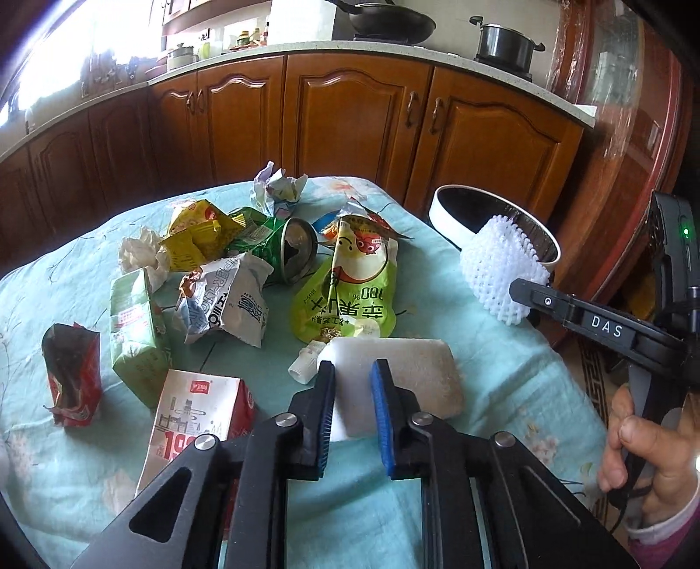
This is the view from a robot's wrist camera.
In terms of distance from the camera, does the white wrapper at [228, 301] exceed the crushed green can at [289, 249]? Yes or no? No
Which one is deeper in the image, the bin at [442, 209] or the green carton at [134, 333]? The bin
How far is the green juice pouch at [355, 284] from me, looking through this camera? 19.7 cm
